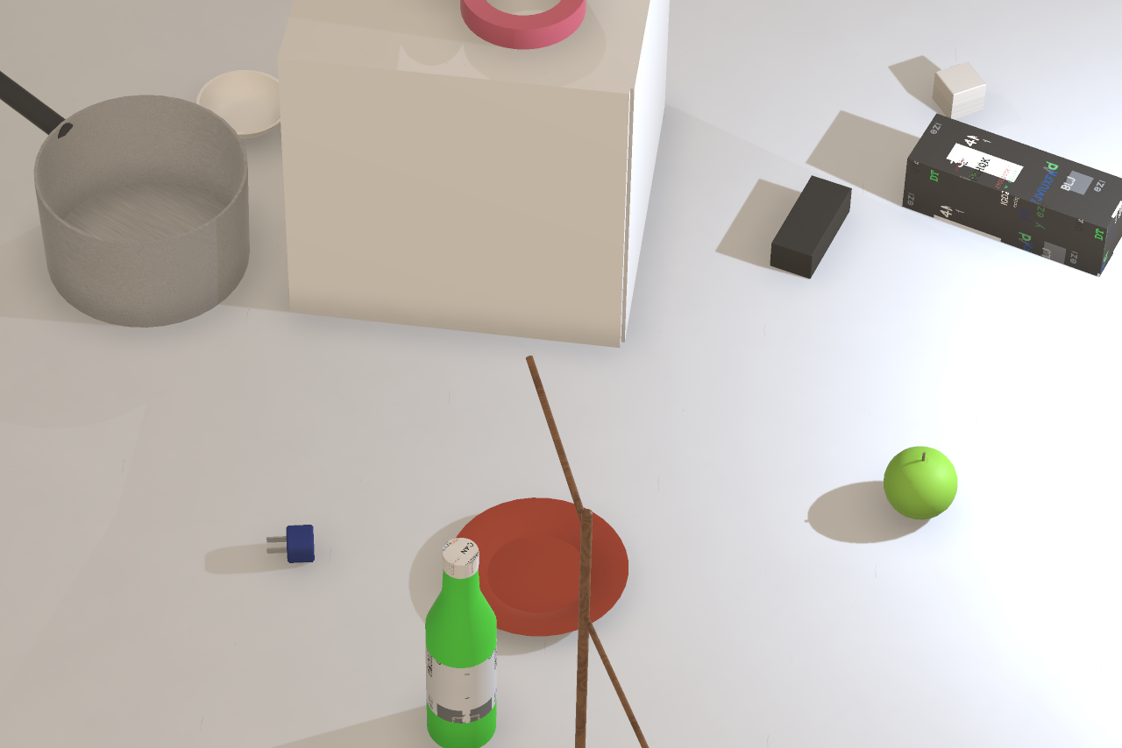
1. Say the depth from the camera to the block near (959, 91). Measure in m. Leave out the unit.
3.98
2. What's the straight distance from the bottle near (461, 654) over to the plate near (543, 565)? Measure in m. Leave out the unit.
0.25
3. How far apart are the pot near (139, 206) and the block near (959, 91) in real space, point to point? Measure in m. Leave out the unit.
0.81
